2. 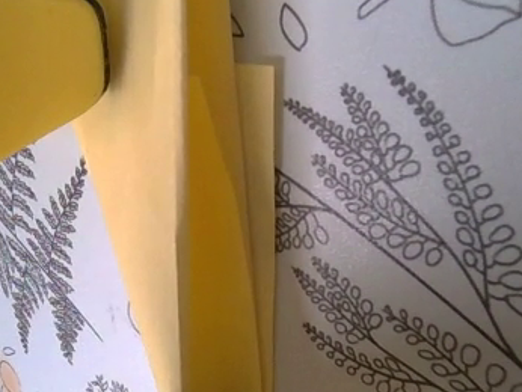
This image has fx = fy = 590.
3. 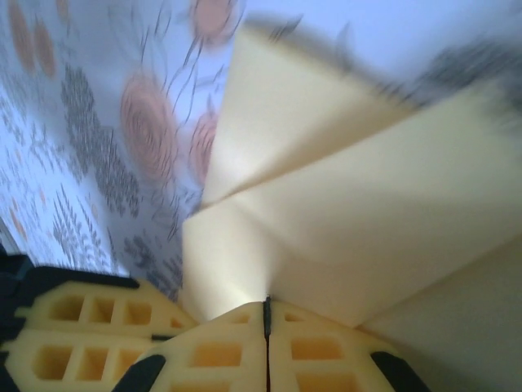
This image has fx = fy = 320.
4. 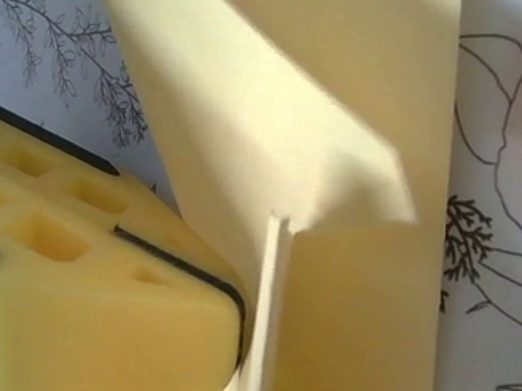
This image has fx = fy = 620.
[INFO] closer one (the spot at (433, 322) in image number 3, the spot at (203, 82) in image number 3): the spot at (433, 322) in image number 3
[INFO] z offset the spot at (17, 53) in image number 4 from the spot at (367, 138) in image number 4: 3.5 inches
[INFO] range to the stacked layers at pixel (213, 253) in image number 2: 3.2 inches
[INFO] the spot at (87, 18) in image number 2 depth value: 3.2 inches
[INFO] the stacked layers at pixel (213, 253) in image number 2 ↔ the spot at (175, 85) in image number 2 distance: 0.9 inches
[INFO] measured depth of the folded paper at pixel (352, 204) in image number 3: 2.6 inches
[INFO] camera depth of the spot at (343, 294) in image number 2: 3.0 inches
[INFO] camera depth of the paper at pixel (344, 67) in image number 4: 3.2 inches
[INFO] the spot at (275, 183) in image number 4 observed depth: 3.4 inches
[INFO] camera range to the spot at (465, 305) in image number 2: 2.6 inches
